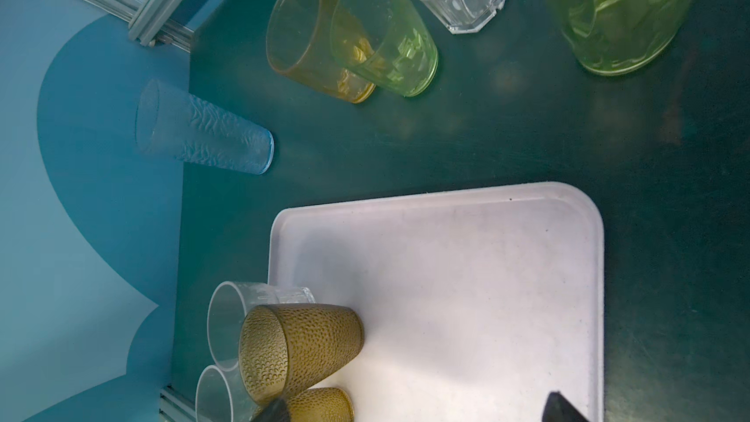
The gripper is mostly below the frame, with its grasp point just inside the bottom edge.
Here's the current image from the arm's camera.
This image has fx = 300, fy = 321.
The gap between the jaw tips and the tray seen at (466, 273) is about seventeen centimetres.
